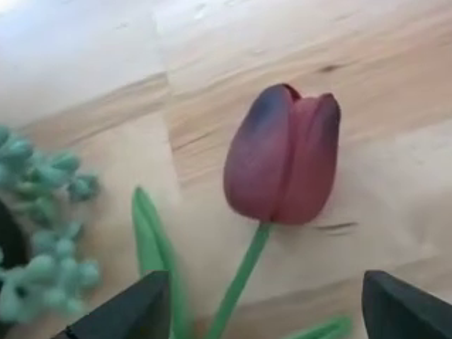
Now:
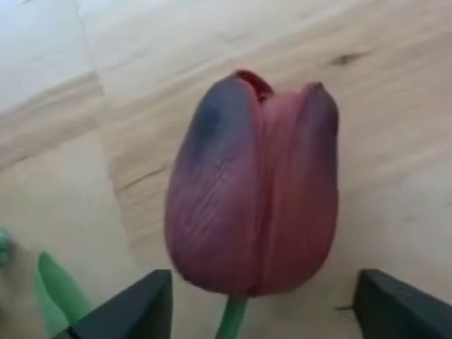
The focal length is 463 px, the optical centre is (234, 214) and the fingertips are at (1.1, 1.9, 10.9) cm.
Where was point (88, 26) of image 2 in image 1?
[162, 43]
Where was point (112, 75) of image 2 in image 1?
[176, 74]
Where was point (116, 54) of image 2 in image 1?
[180, 61]
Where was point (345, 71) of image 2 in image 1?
[329, 76]
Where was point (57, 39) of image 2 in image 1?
[140, 50]
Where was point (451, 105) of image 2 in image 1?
[397, 98]
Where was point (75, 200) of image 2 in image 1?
[145, 155]
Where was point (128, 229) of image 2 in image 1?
[179, 175]
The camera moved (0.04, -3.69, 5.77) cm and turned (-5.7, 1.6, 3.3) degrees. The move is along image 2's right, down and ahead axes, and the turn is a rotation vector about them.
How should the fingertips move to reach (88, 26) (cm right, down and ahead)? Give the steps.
Match in image 1: (162, 43)
Lens distortion: small
With the camera's turn undone = (162, 43) rotated by (5.7, -1.6, -3.3) degrees = (134, -7)
Parallax in x = 134 − 88 = 46 px
Pixels from centre = 134 − 234 = -100 px
Depth = (focal length × move right − pixels from centre × move ahead) / parallax = (463 × 0.04 − (-100) × 5.77) / 46 = (18.52 − (-577)) / 46 = 595.52 / 46 = 12.9 cm
Right of the camera = (x − centre x) × depth / focal length = (88 − 234) × 12.9 / 463 = -4.1 cm
Down from the camera = (y − centre y) × depth / focal length = (26 − 214) × 12.9 / 463 = -5.2 cm
Offset = (right, down, depth) − fingertips = (-4.1, -5.2, 12.9) − (1.1, 1.9, 10.9) = (-5.2, -7.1, 2.0) cm
If I closed now, would that point be between the fingertips? no
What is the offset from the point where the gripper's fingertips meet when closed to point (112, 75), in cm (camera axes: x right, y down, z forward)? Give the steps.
Match in image 1: (176, 74)
Lens distortion: small
With the camera's turn undone = (176, 74) rotated by (5.7, -1.6, -3.3) degrees = (151, 25)
Parallax in y = 25 − 75 = -50 px
Pixels from centre = 25 − 214 = -189 px
Depth = (focal length × move down − pixels from centre × move ahead) / parallax = (463 × (-3.69) − (-189) × 5.77) / (-50) = (-1708.47 − (-1090.53)) / (-50) = -617.94 / (-50) = 12.4 cm
Right of the camera = (x − centre x) × depth / focal length = (112 − 234) × 12.4 / 463 = -3.3 cm
Down from the camera = (y − centre y) × depth / focal length = (75 − 214) × 12.4 / 463 = -3.7 cm
Offset = (right, down, depth) − fingertips = (-3.3, -3.7, 12.4) − (1.1, 1.9, 10.9) = (-4.4, -5.6, 1.5) cm
If I closed now, would that point be between the fingertips? no
